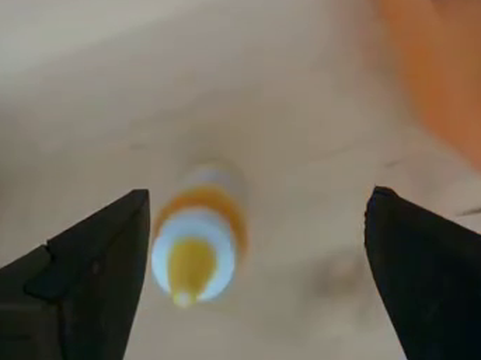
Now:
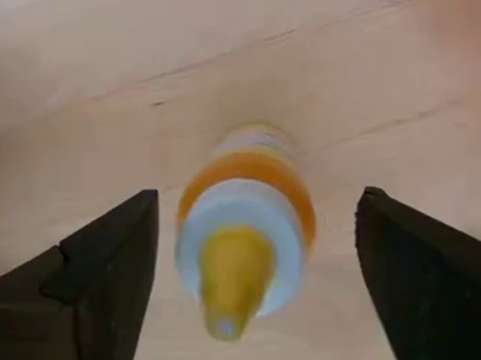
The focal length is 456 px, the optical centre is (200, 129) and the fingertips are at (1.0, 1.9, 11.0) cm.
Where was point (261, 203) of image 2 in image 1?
[207, 225]
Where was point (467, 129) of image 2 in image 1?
[367, 163]
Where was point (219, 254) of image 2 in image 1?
[179, 259]
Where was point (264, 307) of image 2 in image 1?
[205, 293]
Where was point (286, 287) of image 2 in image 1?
[223, 283]
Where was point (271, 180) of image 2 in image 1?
[217, 207]
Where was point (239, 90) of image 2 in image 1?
[199, 135]
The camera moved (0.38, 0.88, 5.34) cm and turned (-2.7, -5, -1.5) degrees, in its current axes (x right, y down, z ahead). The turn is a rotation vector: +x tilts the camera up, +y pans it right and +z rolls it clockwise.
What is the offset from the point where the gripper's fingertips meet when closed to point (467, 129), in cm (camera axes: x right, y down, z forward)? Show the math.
In image 1: (367, 163)
Lens distortion: small
With the camera's turn undone = (367, 163) rotated by (2.7, 5, 1.5) degrees = (413, 147)
Shift in x = 413 - 467 = -54 px
Pixels from centre = 413 - 200 = 213 px
Depth = (focal length * move right - pixels from centre * move ahead) / shift = (456 * 0.38 - 213 * 5.34) / (-54) = (173.28 - 1137.42) / (-54) = -964.14 / (-54) = 17.9 cm
Right of the camera = (x - centre x) * depth / focal length = (467 - 200) * 17.9 / 456 = 10.5 cm
Down from the camera = (y - centre y) * depth / focal length = (129 - 129) * 17.9 / 456 = 0.0 cm
Offset = (right, down, depth) - fingertips = (10.5, 0.0, 17.9) - (1.0, 1.9, 11.0) = (9.5, -1.9, 6.9) cm
Between the fingers? no
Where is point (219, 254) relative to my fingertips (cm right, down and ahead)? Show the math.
In image 1: (179, 259)
Lens distortion: small
With the camera's turn undone = (179, 259) rotated by (2.7, 5, 1.5) degrees = (216, 236)
Shift in y = 236 - 254 = -18 px
Pixels from centre = 236 - 129 = 107 px
Depth = (focal length * move down - pixels from centre * move ahead) / shift = (456 * 0.88 - 107 * 5.34) / (-18) = (401.28 - 571.38) / (-18) = -170.1 / (-18) = 9.4 cm
Right of the camera = (x - centre x) * depth / focal length = (219 - 200) * 9.4 / 456 = 0.4 cm
Down from the camera = (y - centre y) * depth / focal length = (254 - 129) * 9.4 / 456 = 2.6 cm
Offset = (right, down, depth) - fingertips = (0.4, 2.6, 9.4) - (1.0, 1.9, 11.0) = (-0.6, 0.7, -1.6) cm
Between the fingers? yes
